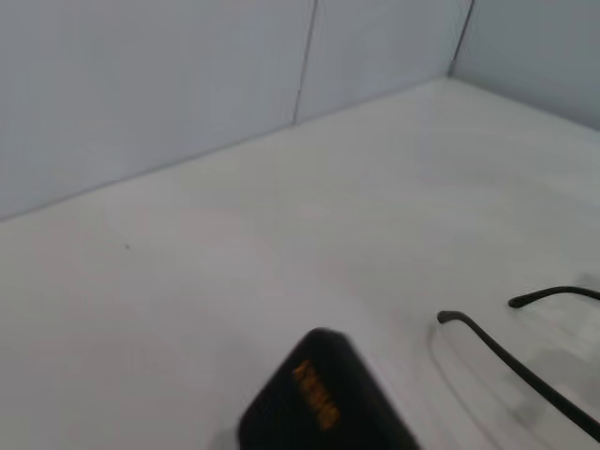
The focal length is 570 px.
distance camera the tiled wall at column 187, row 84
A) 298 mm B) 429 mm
B)

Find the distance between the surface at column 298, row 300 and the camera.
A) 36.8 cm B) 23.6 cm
A)

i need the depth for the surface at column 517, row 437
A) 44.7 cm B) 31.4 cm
B)

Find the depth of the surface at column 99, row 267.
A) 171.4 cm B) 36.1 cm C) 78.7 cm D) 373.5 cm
B)

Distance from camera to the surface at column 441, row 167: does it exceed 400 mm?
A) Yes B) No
A)

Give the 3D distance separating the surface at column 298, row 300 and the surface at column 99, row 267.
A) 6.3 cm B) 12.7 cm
B)

